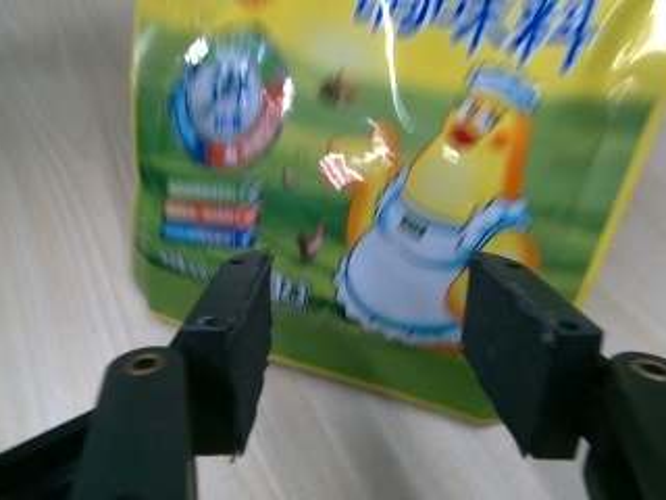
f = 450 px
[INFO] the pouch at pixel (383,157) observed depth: 12.9 centimeters
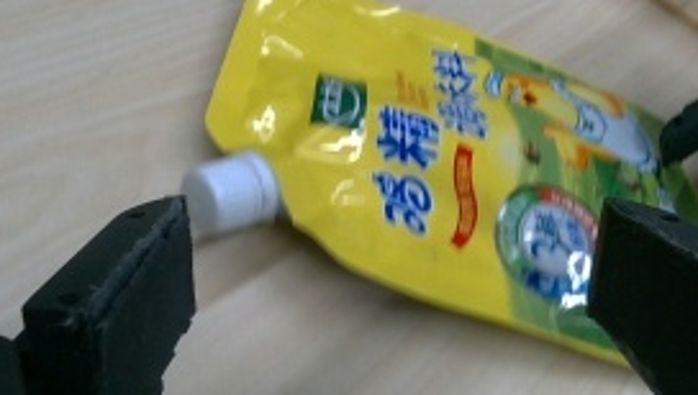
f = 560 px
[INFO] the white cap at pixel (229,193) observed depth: 16.3 centimeters
